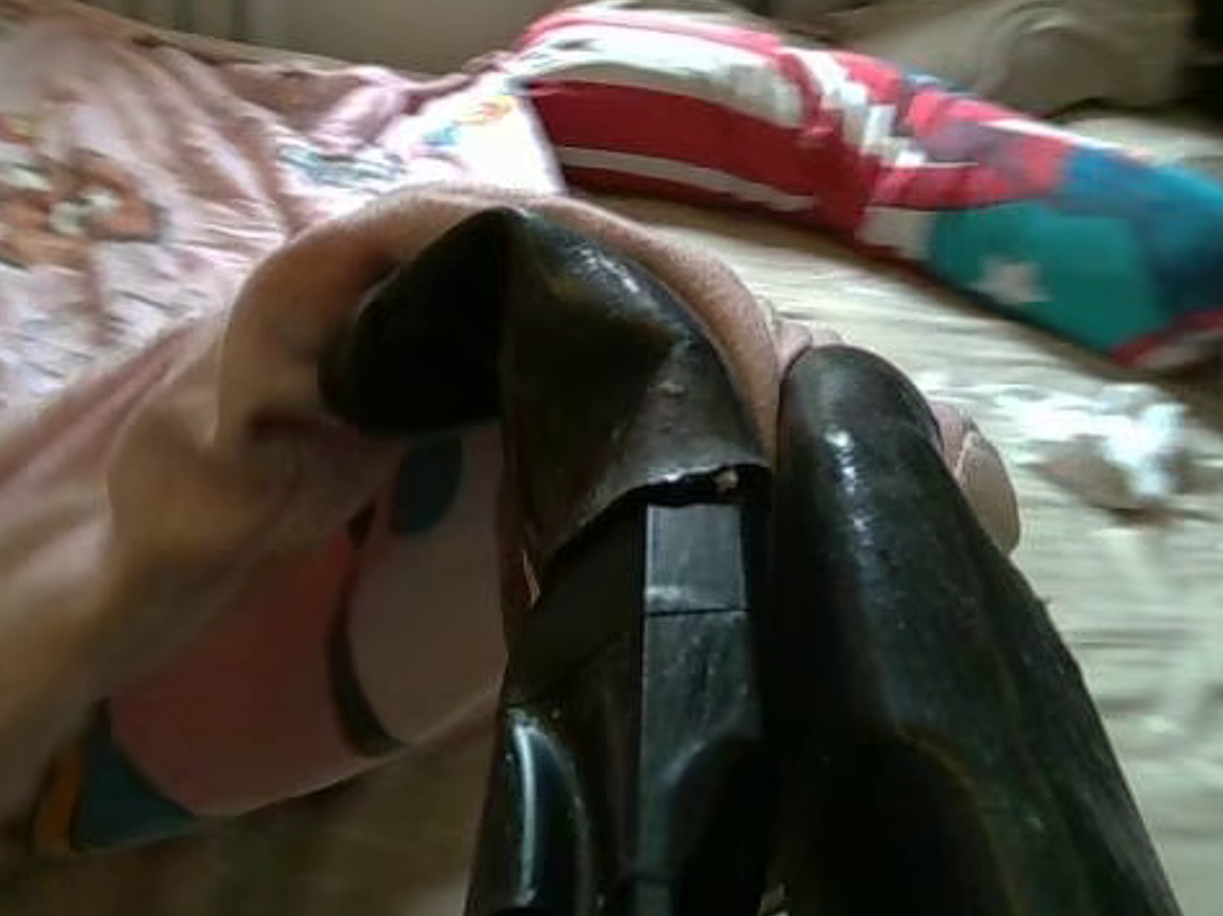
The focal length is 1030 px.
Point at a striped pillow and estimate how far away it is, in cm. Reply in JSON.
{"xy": [899, 161], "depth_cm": 111.0}
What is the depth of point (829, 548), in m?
0.063
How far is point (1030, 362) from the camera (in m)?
1.027
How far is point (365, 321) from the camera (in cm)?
9.3
